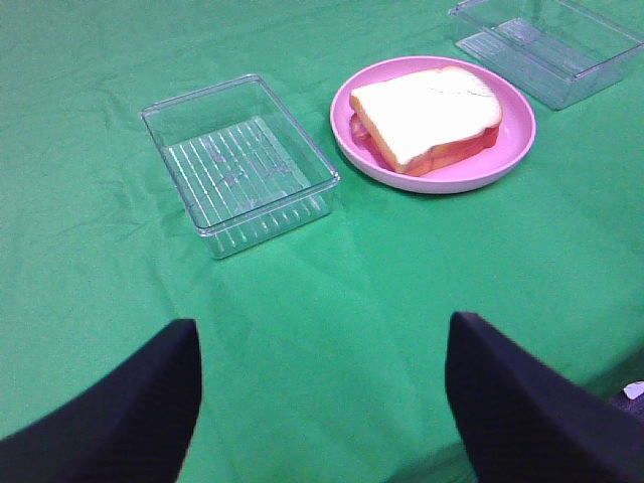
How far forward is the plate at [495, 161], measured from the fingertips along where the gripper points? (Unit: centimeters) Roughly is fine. 39 centimeters along the approach axis.
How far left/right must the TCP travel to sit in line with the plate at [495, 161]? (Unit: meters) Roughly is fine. My estimate is 0.18 meters right.
